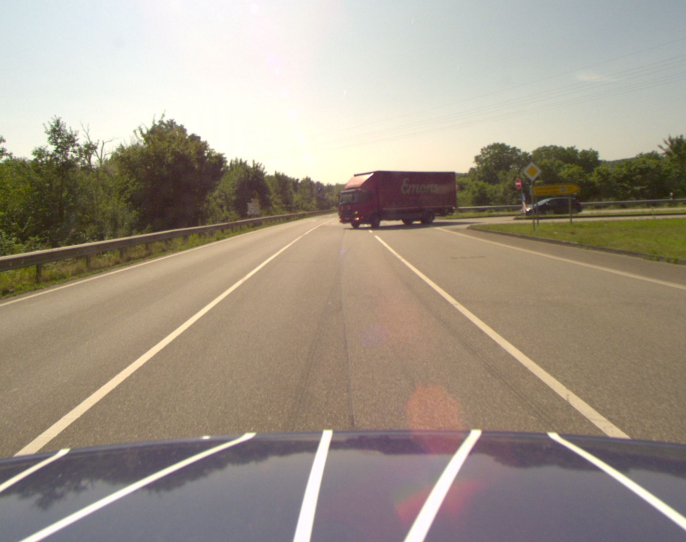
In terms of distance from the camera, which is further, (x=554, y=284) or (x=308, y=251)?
(x=308, y=251)

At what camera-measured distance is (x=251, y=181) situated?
4515cm

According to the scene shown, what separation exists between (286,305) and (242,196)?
40519mm

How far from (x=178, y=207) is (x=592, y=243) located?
30465 mm

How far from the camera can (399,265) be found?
12.1 m

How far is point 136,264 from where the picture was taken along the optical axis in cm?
1331

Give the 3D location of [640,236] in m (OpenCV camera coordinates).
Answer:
(9.87, -1.22, 14.93)

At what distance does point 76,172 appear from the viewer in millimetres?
22497

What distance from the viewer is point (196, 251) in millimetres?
17113

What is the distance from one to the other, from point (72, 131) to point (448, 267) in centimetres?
2185

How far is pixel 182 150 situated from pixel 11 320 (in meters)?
23.6

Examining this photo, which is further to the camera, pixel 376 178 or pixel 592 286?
pixel 376 178

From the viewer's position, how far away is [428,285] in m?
9.01

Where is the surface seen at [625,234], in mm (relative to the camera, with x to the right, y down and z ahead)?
(10491, -1429, 16722)

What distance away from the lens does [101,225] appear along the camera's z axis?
69.9 feet

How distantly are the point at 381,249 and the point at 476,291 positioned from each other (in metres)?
7.68

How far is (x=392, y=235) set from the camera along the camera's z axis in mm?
22412

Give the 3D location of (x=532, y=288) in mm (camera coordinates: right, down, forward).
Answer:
(3475, 285, 8365)

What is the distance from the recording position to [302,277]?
10339mm

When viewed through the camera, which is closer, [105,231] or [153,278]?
[153,278]

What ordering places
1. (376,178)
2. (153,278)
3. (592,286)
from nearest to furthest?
(592,286), (153,278), (376,178)

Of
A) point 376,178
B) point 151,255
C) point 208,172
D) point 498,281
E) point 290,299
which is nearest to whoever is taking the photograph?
point 290,299

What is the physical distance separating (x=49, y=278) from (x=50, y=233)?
11939 millimetres
